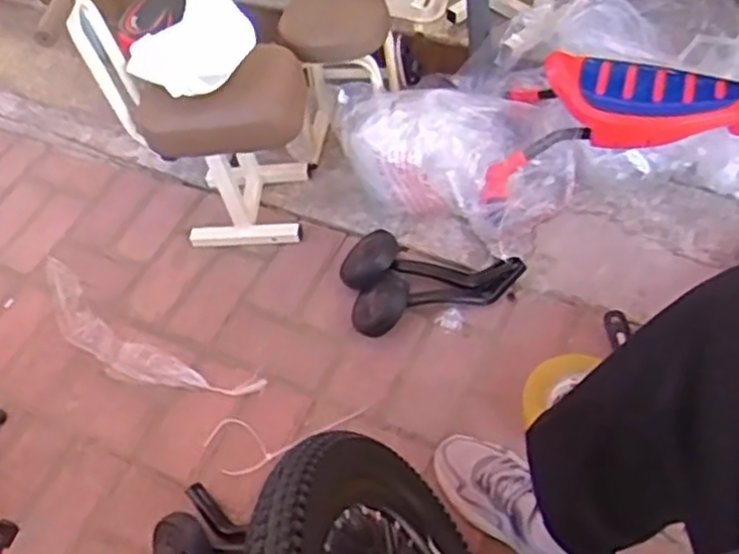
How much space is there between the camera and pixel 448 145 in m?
1.135

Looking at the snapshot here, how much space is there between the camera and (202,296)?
124.9cm

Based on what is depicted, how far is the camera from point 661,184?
122.8 cm

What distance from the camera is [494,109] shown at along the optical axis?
46.25 inches

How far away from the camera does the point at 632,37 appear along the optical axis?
120.5 cm

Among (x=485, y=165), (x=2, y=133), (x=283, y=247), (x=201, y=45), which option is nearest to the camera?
(x=201, y=45)

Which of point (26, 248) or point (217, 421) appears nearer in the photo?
point (217, 421)

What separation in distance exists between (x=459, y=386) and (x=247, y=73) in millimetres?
569

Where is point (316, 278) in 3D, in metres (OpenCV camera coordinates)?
(-0.091, 0.002, 1.247)

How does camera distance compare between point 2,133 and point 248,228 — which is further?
point 2,133

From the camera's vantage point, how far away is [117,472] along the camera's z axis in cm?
105.8

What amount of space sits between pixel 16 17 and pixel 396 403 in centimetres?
150.3

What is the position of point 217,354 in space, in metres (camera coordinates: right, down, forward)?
(-0.244, 0.124, 1.168)

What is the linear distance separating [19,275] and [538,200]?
91.2 centimetres

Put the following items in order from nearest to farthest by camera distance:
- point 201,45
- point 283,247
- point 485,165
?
point 201,45, point 485,165, point 283,247

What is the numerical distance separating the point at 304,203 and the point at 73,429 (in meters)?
0.547

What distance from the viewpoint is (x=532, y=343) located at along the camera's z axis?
3.739 ft

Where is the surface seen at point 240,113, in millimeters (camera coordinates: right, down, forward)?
(-193, -245, 1081)

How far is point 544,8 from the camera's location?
1268mm

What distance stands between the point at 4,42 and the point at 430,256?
4.287ft

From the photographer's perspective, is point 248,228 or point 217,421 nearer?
point 217,421

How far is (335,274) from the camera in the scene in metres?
1.248

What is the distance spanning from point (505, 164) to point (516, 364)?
1.012ft
